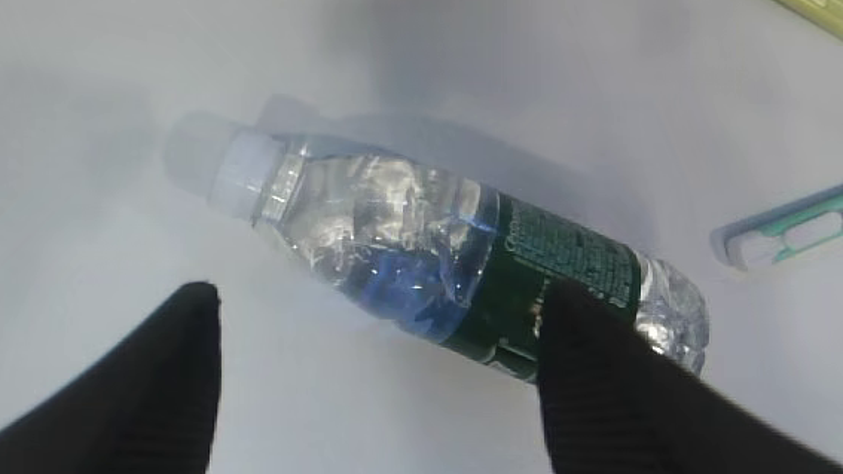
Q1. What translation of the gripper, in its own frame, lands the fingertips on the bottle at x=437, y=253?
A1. Right by 0.021 m, down by 0.051 m, forward by 0.115 m

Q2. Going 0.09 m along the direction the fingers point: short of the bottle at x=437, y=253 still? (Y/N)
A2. Y

